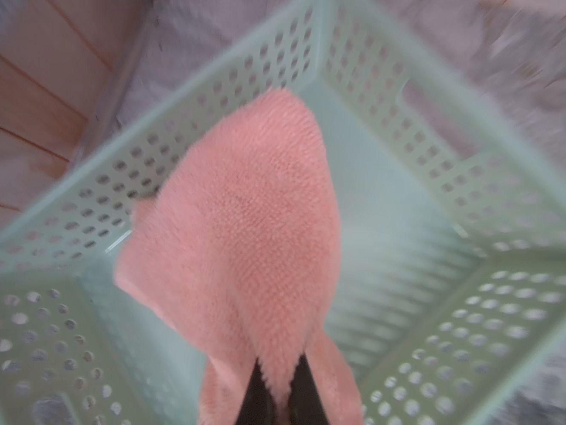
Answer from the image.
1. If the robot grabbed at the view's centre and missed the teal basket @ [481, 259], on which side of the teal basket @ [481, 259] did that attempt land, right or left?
left
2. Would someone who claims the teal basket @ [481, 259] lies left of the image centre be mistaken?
yes
